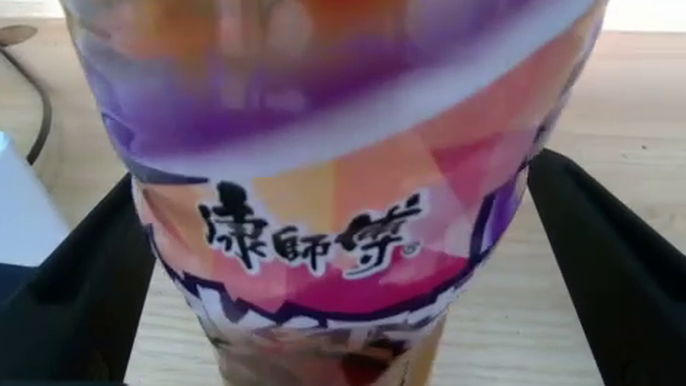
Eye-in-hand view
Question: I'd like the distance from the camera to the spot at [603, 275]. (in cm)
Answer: approx. 9.4 centimetres

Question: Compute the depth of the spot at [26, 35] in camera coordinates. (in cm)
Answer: approx. 42.6 centimetres

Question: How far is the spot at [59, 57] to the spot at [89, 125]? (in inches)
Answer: approx. 4.8 inches

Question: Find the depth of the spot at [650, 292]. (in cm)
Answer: approx. 8.2 centimetres

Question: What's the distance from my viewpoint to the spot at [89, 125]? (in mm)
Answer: approx. 319 millimetres

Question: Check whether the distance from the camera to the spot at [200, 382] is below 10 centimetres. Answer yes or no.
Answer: no

